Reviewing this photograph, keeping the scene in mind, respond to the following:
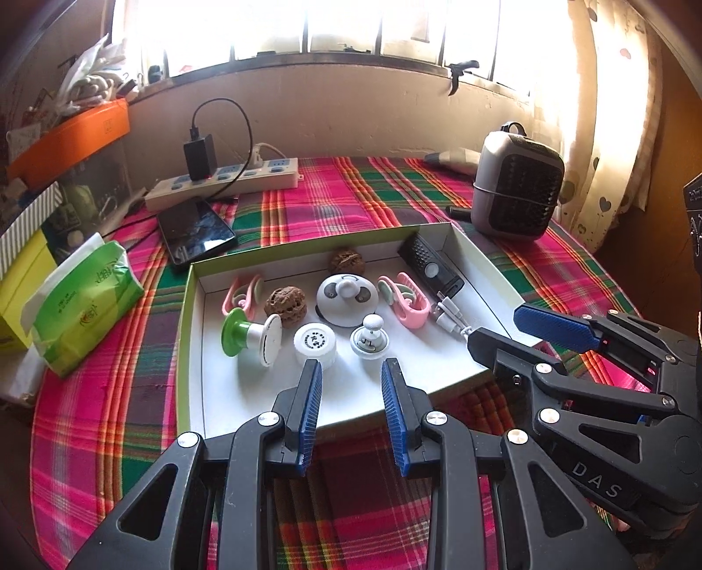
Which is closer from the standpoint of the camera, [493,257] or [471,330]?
[471,330]

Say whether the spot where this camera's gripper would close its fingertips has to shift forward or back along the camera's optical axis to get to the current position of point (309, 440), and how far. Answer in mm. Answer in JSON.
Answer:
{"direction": "back", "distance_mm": 52}

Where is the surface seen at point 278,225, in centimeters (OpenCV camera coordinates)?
(-8.2, -8.2, 29.1)

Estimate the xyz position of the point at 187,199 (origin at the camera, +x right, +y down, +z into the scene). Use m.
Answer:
(-0.239, -0.144, 0.324)

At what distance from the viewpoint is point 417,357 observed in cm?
18.3

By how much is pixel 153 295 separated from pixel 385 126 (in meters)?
0.508

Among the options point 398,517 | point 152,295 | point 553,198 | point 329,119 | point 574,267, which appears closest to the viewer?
point 398,517

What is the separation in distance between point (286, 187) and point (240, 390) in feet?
0.981

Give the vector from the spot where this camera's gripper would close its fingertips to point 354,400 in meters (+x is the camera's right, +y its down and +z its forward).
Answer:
(0.002, 0.029, 0.029)

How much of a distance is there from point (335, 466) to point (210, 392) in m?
0.092

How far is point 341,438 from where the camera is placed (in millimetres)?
139

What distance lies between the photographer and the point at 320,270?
0.236 meters

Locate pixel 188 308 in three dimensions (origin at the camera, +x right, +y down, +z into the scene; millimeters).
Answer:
(-113, 7, 164)

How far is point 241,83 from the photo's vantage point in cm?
35.2

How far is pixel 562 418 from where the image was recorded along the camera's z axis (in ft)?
0.198

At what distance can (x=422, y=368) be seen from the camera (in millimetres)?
177

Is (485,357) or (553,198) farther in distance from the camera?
(553,198)

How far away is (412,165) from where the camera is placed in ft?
1.545

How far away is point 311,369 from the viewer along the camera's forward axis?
110 millimetres

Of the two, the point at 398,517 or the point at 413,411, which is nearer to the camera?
the point at 413,411

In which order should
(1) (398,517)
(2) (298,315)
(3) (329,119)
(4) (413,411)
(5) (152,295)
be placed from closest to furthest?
(4) (413,411)
(1) (398,517)
(2) (298,315)
(5) (152,295)
(3) (329,119)

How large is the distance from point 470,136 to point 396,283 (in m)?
0.510

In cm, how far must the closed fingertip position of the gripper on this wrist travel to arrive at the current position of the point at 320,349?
3.6

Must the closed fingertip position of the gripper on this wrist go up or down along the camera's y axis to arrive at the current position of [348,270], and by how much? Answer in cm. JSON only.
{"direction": "up", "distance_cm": 5.7}

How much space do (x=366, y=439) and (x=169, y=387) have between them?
0.459 feet

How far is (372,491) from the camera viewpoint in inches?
4.79

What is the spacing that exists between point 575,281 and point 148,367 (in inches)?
18.25
